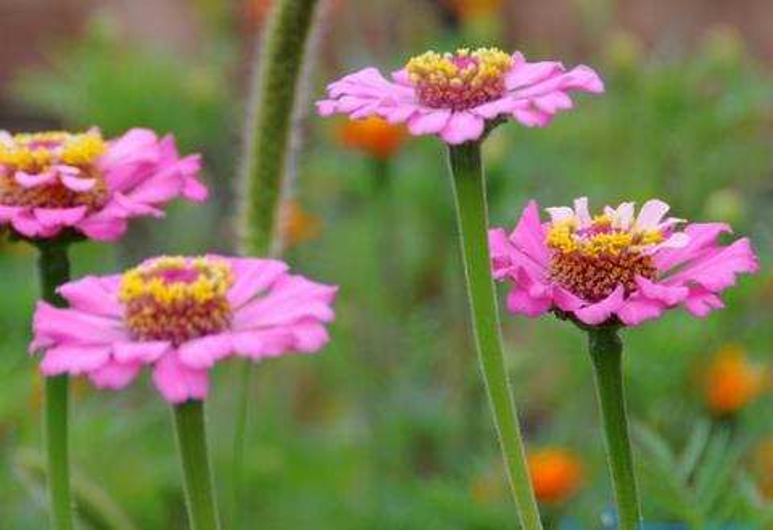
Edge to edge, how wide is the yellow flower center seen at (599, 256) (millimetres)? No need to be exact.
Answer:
20 millimetres
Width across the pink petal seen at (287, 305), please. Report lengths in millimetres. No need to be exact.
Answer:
9 millimetres
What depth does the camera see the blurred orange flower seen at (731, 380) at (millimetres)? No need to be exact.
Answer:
1081 millimetres
